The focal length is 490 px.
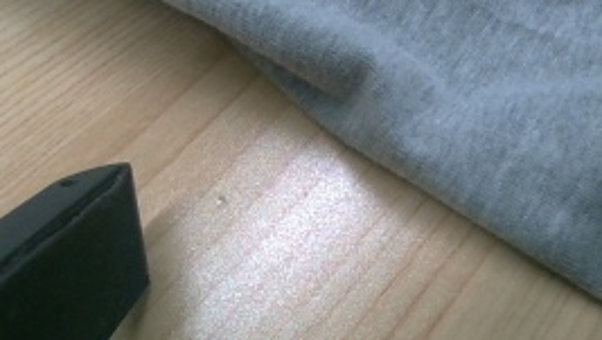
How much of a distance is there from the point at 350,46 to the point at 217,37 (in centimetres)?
3.6

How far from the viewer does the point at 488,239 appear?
3.78 inches

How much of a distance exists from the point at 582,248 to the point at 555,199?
0.01m

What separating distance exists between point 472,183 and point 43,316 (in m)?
0.08

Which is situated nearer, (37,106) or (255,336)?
(255,336)

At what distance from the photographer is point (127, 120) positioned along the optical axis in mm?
114

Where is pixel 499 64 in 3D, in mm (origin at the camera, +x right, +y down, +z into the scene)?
(47, -25, 113)

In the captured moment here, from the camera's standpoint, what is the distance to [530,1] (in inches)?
4.71

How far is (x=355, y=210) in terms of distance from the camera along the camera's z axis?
101 mm

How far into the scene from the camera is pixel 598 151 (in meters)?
0.09

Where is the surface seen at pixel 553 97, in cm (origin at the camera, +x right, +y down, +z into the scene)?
(5.7, -1.6, 10.6)

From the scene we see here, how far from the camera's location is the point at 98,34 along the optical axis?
126 mm

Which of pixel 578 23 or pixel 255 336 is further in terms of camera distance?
pixel 578 23

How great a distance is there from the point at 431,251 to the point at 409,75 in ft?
0.13

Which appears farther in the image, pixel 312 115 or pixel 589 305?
pixel 312 115

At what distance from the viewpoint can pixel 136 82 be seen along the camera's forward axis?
11.9 cm

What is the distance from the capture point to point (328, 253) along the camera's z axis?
97mm

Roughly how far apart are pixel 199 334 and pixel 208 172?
3.4cm

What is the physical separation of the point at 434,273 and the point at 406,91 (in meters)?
0.04

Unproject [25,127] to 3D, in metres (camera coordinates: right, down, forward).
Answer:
(-0.061, -0.009, 0.115)

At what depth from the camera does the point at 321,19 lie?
0.359ft
